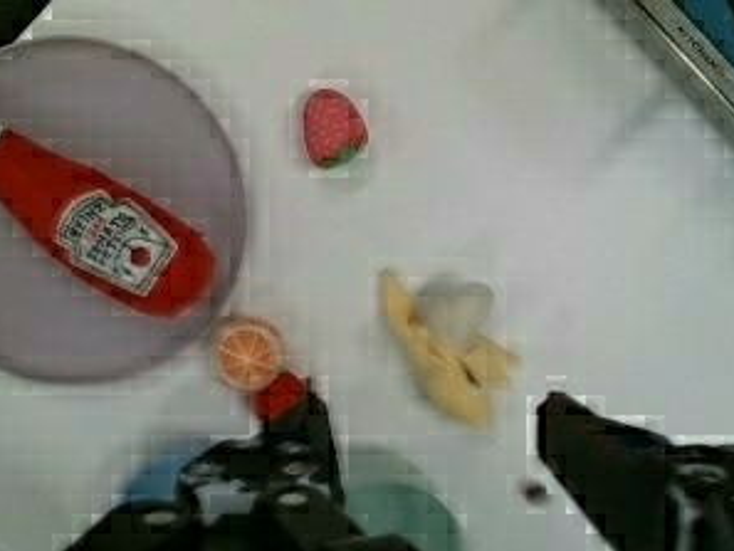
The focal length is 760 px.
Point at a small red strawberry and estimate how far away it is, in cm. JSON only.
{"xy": [334, 127], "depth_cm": 55.4}
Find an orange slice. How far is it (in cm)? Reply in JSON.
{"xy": [248, 347], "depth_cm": 54.4}
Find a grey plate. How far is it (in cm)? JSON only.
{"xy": [70, 90], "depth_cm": 55.8}
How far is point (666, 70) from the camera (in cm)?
57.6
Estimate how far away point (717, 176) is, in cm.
57.3
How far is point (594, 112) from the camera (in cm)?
57.0
